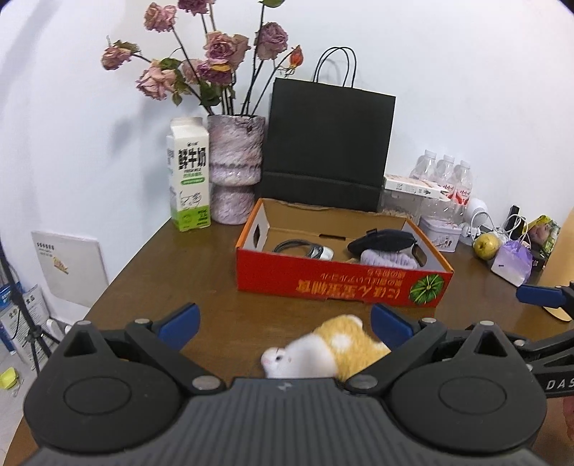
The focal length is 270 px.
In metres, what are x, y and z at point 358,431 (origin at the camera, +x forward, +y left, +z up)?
(0.042, -0.015, -0.039)

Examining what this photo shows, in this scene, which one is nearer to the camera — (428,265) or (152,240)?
(428,265)

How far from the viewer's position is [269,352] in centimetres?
24.4

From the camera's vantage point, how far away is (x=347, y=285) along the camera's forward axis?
36.7 centimetres

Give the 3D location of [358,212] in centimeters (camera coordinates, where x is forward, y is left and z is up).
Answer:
(55.2, -15.5, 5.5)

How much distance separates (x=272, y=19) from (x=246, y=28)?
2.69 inches

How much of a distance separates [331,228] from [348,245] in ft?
0.278

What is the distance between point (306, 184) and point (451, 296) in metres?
0.365

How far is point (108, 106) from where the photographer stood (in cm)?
56.3

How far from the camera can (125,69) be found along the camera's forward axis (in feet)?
1.705

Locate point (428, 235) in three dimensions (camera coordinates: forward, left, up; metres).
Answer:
(0.572, -0.340, 0.008)

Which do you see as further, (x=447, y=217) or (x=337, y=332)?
(x=447, y=217)

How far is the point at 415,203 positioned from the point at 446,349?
0.556 meters

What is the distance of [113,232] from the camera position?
0.733m

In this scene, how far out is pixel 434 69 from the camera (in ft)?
1.669

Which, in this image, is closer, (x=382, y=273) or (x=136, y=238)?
(x=382, y=273)

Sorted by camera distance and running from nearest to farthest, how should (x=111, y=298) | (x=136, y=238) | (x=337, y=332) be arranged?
(x=337, y=332), (x=111, y=298), (x=136, y=238)

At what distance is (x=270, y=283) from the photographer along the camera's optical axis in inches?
14.66

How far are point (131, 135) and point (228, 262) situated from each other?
0.483 metres

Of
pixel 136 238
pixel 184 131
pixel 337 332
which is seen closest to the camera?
pixel 337 332

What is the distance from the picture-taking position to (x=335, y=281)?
0.363m

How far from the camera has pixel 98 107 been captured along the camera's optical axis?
560 mm

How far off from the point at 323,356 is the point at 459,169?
0.653 meters
